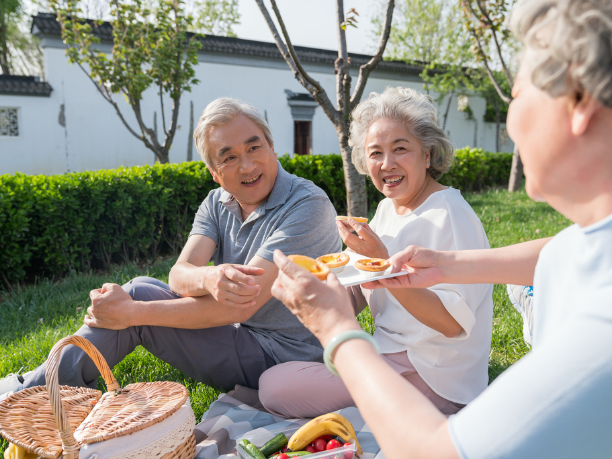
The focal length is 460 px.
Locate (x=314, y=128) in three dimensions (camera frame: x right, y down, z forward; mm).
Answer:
(369, -4366, 19908)

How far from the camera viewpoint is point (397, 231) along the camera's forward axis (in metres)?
2.60

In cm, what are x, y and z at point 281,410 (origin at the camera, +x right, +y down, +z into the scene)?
(-14, 104, 265)

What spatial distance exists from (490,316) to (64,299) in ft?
14.1

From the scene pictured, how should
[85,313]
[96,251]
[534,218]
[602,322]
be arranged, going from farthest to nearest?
[534,218], [96,251], [85,313], [602,322]

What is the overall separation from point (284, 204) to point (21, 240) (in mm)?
4274

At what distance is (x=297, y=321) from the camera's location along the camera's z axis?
284cm

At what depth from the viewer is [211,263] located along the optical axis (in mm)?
5809

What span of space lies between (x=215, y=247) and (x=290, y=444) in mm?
1388

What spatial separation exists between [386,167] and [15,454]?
224cm

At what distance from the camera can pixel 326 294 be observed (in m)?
1.31

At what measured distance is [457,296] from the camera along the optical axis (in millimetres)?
2147

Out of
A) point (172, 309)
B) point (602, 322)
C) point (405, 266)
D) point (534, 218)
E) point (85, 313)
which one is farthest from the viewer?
point (534, 218)

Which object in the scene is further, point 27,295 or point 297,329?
point 27,295

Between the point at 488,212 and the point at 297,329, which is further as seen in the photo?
the point at 488,212

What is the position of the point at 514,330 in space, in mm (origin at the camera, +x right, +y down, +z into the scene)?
(1620, 785, 3645)

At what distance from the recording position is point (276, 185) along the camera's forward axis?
2.87m

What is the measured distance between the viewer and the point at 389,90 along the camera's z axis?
2.68 meters

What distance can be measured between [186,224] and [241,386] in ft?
15.8

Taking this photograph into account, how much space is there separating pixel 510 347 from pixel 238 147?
2.46 metres

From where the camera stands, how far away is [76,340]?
2.27 metres

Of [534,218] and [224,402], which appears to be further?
[534,218]

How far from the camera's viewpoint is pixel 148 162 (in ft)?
53.1
